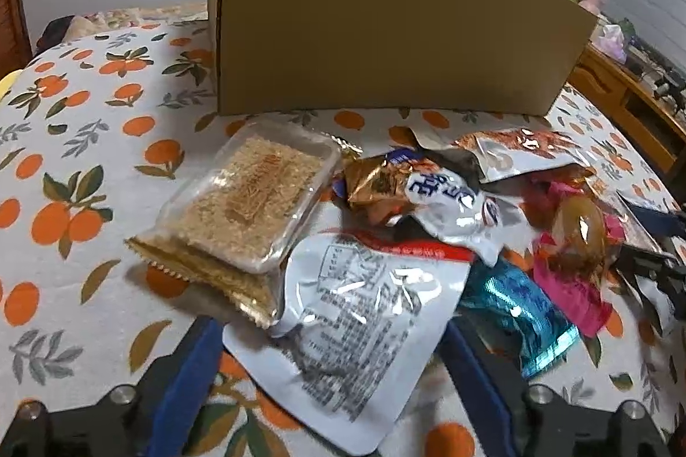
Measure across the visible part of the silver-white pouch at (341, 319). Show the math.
Actual size ≈ 5.5 cm
Endpoints: (283, 288), (425, 365)
Apparent size = √((425 - 283)² + (365 - 288)²) = 162 px
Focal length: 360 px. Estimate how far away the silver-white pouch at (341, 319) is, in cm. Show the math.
Depth = focal length · actual size / apparent size = 360 · 5.5 / 162 = 12.2 cm
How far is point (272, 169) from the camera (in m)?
0.150
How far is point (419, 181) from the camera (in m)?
0.155
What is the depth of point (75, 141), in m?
0.168
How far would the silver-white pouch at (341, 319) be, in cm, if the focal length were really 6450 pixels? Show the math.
Depth = focal length · actual size / apparent size = 6450 · 5.5 / 162 = 219.0 cm
